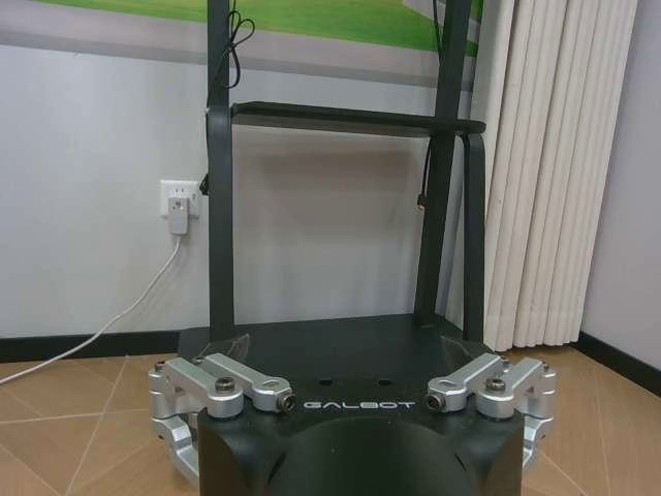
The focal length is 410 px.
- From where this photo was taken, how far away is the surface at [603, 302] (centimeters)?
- about 109.0 cm
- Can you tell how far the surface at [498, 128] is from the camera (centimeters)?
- about 95.8 cm
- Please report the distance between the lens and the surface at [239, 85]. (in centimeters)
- about 92.1 cm
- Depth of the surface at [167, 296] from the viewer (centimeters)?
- about 99.6 cm
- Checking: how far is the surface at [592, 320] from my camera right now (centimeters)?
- about 112.5 cm
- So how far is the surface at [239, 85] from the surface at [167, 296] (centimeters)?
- about 53.1 cm
